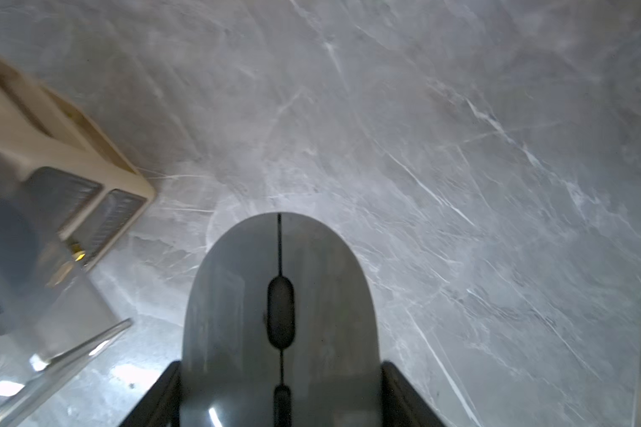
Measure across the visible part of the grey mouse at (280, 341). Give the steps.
Physical size ≈ 5.6 cm
Opposite edges: (183, 341), (377, 341)
Size in pixels = 377 - 183 = 194 px
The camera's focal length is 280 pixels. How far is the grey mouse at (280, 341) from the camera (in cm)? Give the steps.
Depth = focal length × physical size / size in pixels = 280 × 5.6 / 194 = 8.1 cm
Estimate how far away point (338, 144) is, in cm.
33.4
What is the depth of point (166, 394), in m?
0.078
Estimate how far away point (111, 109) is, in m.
0.362
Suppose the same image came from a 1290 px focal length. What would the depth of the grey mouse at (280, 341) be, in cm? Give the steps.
Depth = focal length × physical size / size in pixels = 1290 × 5.6 / 194 = 37.2 cm
